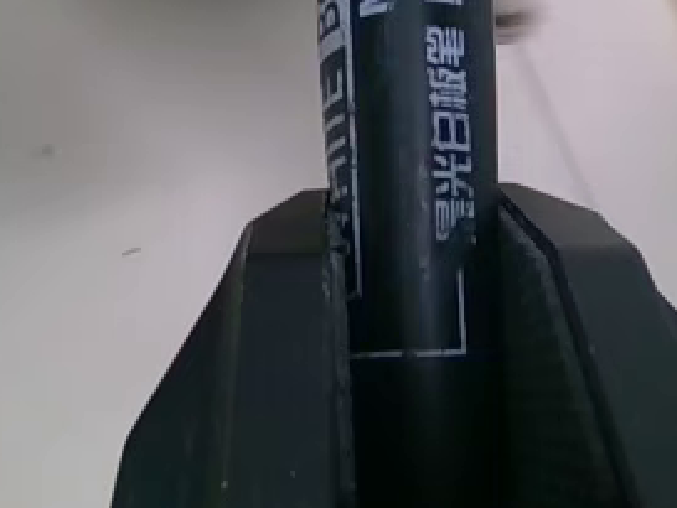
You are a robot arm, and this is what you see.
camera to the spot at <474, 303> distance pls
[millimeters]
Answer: About 85 millimeters.
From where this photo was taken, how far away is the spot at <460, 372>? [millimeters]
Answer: About 84 millimeters.
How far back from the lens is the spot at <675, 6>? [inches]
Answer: About 12.9 inches.
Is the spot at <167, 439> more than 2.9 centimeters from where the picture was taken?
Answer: Yes.
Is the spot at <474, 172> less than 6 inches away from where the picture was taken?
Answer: Yes.
